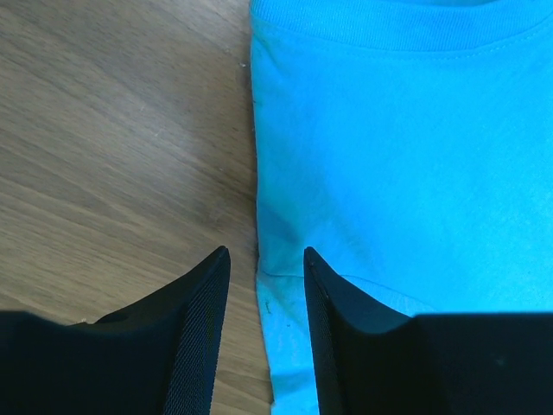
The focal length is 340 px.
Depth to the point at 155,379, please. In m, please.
0.061 meters
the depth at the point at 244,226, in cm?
16.5 centimeters
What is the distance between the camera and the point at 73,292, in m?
0.174 meters
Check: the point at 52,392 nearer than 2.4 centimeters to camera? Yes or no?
No
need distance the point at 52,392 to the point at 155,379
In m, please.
0.024 meters
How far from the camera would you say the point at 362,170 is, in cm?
15.6 centimeters
